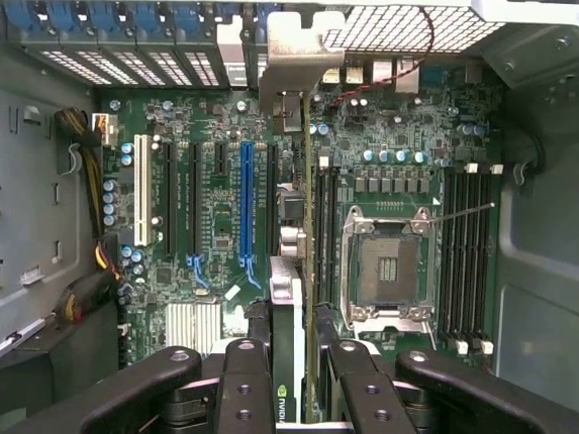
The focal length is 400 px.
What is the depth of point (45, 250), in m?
0.250
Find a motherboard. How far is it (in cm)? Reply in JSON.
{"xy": [202, 186], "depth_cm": 31.8}
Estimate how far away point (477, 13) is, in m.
0.175
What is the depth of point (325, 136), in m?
0.317
